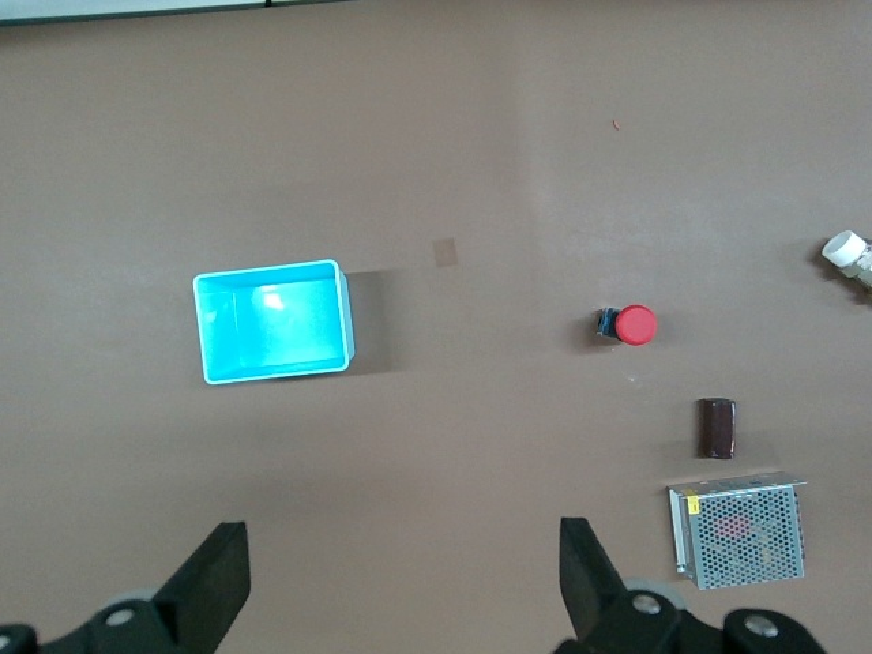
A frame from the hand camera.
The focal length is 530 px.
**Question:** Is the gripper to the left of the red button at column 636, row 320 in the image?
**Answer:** yes

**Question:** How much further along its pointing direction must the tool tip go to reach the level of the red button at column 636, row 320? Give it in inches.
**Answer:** 13.5 in

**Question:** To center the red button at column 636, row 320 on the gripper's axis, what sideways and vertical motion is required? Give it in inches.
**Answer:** 7.8 in right, then 1.7 in up

